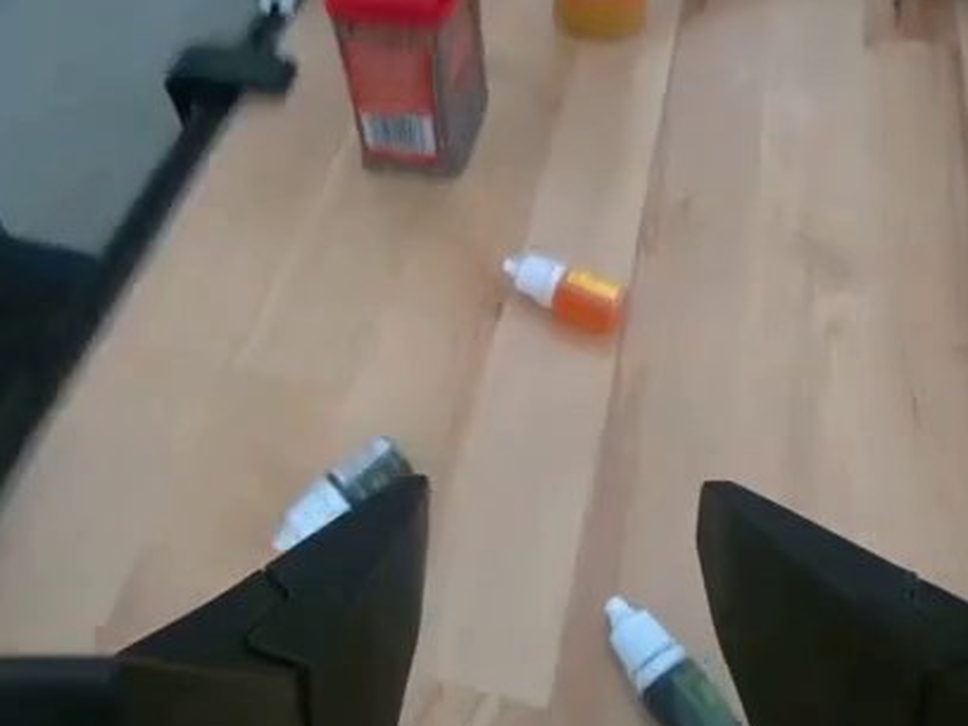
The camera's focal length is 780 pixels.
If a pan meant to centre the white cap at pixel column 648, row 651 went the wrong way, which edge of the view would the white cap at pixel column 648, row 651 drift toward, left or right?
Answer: right
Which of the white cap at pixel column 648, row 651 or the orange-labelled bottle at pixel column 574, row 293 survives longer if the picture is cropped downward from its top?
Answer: the white cap
